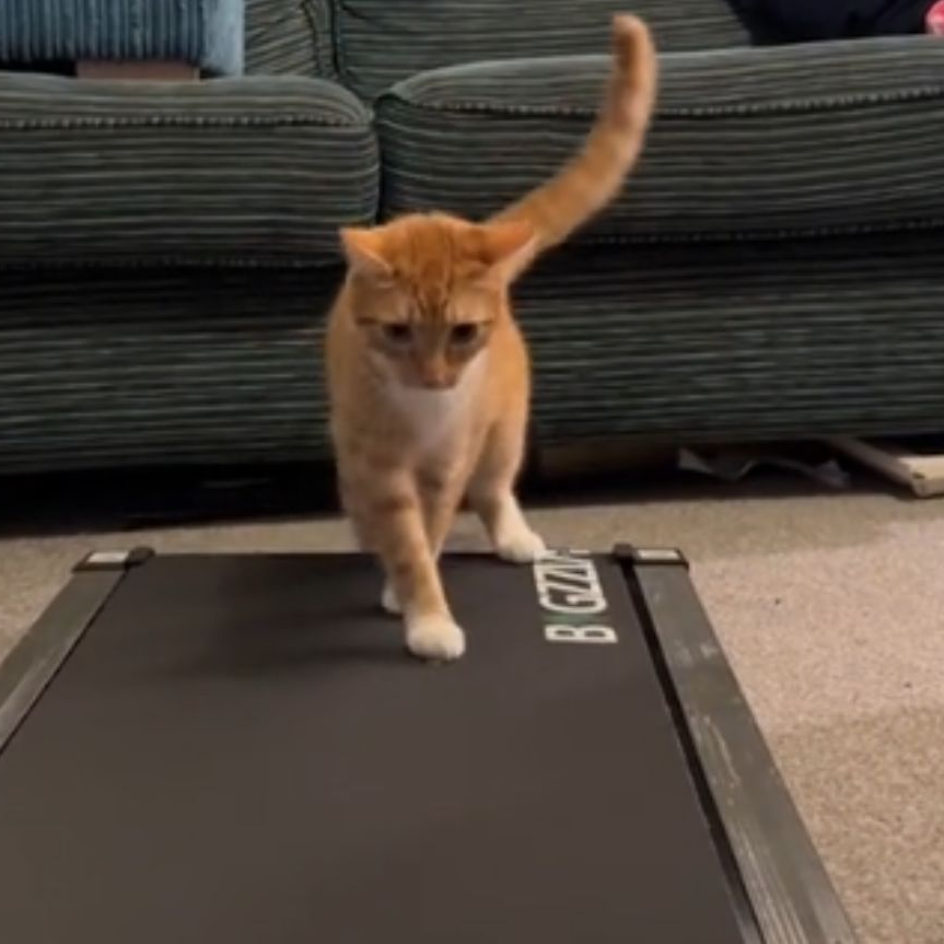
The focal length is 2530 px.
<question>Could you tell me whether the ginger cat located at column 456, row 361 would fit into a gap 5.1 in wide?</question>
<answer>No</answer>
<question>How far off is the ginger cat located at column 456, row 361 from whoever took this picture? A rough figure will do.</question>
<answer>205 cm</answer>
